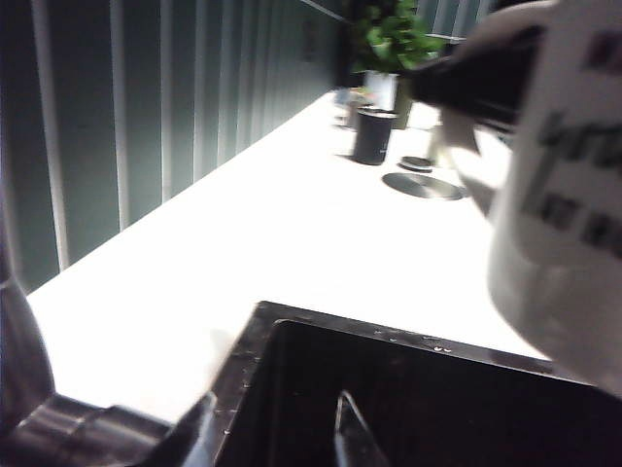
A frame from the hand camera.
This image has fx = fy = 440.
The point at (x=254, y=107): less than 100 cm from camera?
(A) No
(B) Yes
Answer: B
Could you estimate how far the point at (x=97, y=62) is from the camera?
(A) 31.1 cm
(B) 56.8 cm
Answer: A
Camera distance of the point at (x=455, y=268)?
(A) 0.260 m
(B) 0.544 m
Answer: B
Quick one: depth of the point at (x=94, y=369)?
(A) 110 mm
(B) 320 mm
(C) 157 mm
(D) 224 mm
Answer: B
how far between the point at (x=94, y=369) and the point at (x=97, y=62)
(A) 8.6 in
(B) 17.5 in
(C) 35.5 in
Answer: A
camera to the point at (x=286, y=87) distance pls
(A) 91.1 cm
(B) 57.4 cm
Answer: A
